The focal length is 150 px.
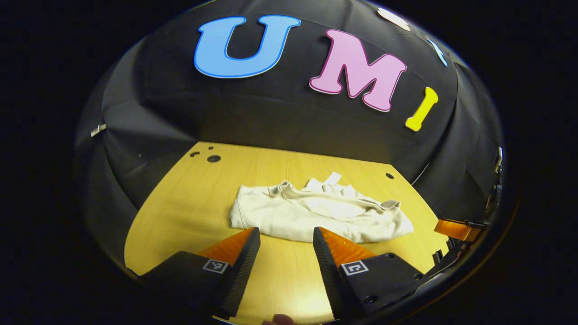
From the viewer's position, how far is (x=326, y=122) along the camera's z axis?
482mm

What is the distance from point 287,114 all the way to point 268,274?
1.654 feet

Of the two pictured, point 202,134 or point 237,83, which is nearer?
point 237,83

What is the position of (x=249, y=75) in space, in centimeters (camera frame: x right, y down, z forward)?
(-11.1, -29.7, 32.7)

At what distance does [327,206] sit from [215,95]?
0.509 meters

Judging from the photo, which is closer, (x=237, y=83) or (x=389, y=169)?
(x=237, y=83)

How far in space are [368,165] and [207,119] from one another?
2.443ft

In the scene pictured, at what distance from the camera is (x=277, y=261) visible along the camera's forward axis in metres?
0.233

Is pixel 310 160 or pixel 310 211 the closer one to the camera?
pixel 310 211

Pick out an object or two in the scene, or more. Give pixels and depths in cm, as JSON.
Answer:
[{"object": "garment", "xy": [316, 214], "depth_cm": 33.3}, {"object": "wooden table", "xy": [180, 212], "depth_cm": 28.9}]

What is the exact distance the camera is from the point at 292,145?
581mm

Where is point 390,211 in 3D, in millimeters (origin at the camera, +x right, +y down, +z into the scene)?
(312, 156, 341)

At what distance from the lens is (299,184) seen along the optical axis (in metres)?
0.464

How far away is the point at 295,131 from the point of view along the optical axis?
0.517 metres

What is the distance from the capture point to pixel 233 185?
41.5cm

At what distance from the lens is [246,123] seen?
47.5 cm

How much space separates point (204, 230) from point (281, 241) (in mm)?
180

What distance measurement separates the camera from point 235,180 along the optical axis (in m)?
0.436
